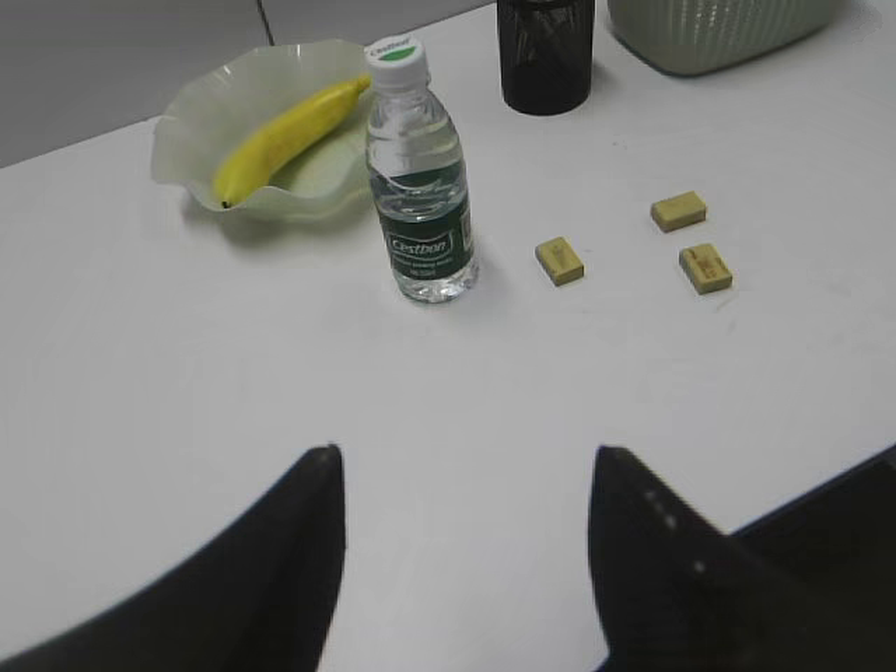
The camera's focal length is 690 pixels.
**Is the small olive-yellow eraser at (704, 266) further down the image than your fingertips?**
No.

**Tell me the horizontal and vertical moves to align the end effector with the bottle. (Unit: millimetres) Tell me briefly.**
Roughly 23 millimeters to the left and 19 millimeters up.

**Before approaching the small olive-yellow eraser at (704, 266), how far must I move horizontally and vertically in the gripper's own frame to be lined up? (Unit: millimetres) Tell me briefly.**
Move 159 millimeters to the right and 56 millimeters down.

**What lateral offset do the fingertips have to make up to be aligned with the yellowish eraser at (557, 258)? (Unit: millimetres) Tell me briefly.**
Maybe 69 millimeters to the right.

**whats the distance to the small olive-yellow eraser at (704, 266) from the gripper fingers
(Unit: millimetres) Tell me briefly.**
I'd put it at 367 millimeters.

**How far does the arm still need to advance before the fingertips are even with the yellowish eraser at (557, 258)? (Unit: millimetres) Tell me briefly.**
About 348 millimeters along the axis.

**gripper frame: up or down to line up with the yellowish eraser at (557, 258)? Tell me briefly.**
You'd move down.

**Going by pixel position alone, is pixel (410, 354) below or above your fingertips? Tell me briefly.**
Pixel (410, 354) appears above the fingertips in the 2D image.

